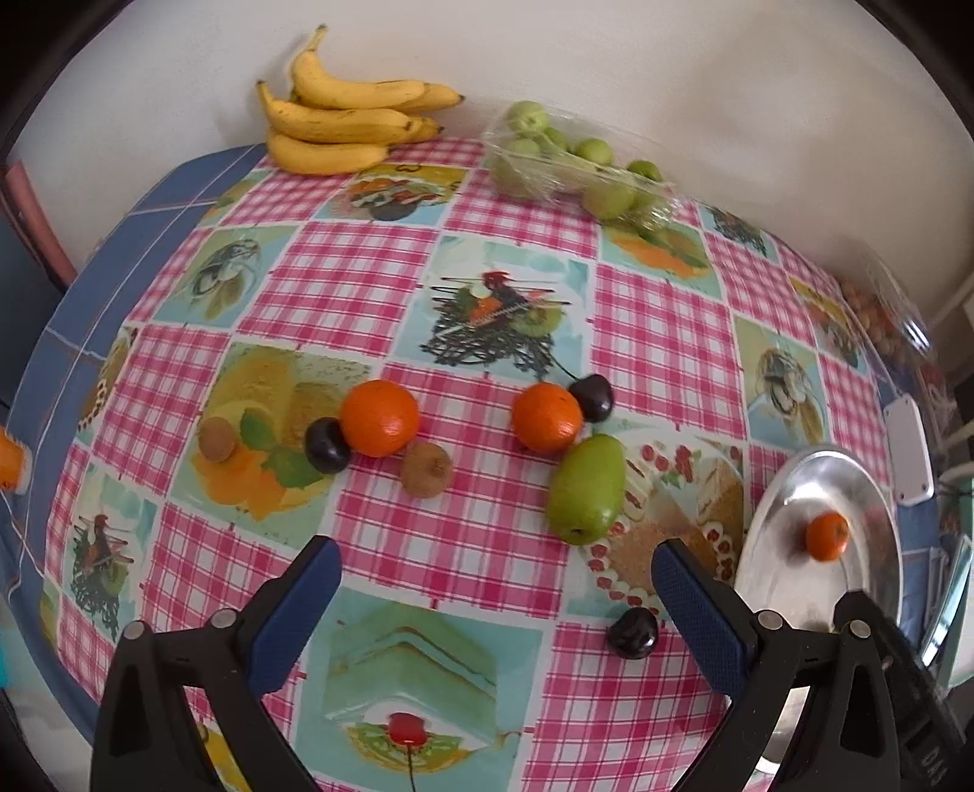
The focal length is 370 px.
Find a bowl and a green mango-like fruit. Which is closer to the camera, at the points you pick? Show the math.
Bowl: at (774, 537), depth ~ 18.6 cm
Green mango-like fruit: at (587, 490), depth ~ 16.0 cm
Compare the depths: 16.0 < 18.6
Closer to the camera: green mango-like fruit
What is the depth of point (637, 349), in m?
0.231
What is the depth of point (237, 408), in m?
0.192
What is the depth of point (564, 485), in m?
0.163
